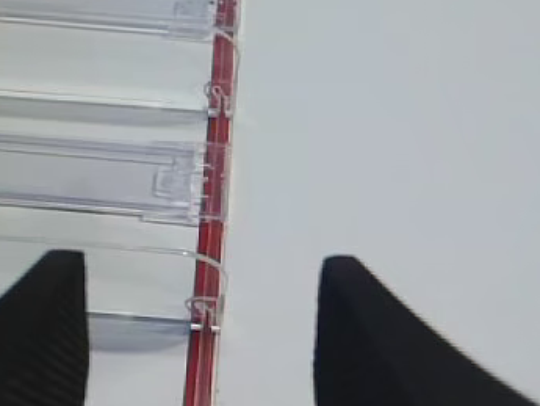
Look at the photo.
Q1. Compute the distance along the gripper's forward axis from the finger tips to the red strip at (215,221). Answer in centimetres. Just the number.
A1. 19

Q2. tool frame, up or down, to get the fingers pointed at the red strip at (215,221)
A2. down

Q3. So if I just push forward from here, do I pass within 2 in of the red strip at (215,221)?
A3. No

